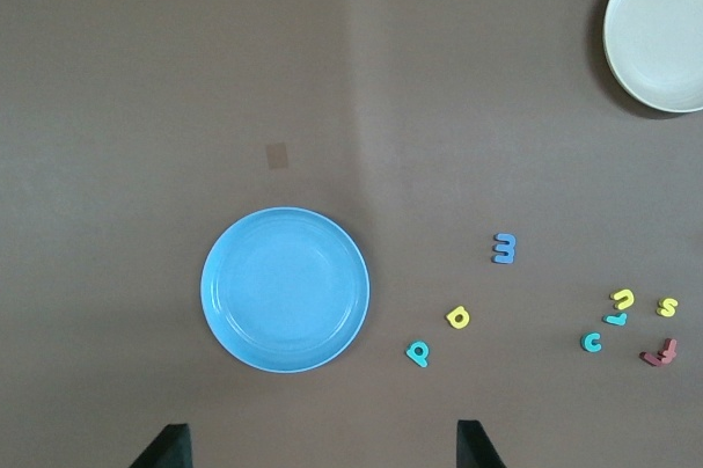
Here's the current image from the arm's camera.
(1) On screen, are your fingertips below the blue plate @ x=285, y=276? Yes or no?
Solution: Yes.
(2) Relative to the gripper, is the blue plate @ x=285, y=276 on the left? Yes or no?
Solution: Yes.
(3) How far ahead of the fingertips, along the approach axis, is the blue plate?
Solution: 386 mm.
